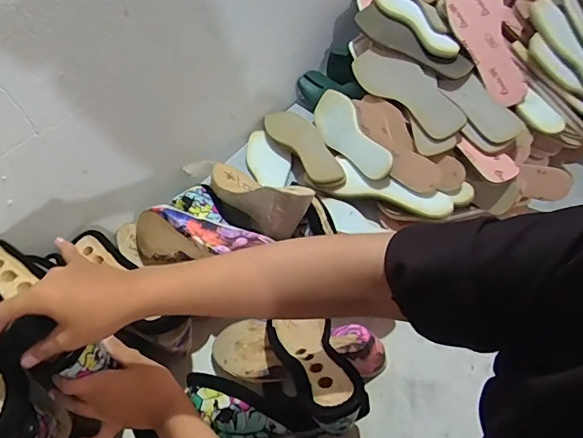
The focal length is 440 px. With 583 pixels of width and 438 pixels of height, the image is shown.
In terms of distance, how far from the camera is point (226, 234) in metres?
0.63

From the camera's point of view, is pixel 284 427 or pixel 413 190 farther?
pixel 413 190

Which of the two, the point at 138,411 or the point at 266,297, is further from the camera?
the point at 138,411

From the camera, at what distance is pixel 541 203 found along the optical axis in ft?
2.41

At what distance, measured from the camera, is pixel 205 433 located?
41.8cm

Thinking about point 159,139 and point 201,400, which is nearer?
point 201,400

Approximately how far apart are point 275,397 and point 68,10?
51.9 centimetres

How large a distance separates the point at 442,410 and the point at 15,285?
0.54 metres

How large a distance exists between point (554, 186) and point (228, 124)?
54.0 centimetres

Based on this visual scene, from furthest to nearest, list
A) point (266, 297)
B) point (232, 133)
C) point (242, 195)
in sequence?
point (232, 133)
point (242, 195)
point (266, 297)

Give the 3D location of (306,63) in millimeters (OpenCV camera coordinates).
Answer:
(29, -323, 924)

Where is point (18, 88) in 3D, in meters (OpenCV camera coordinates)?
(-0.301, -0.143, 0.466)

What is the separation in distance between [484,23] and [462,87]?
0.10m

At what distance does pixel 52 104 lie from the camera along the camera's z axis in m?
0.51

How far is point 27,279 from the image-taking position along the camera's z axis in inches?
18.50

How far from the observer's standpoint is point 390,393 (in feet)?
1.94

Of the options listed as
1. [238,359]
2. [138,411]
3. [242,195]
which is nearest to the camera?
[138,411]

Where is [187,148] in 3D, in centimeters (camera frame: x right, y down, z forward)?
(-18.4, -12.5, 77.0)

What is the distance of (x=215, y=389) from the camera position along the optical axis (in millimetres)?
548

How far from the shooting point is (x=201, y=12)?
24.81 inches

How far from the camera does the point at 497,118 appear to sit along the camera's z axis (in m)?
0.71

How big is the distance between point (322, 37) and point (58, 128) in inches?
22.97

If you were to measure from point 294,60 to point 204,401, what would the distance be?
674 mm
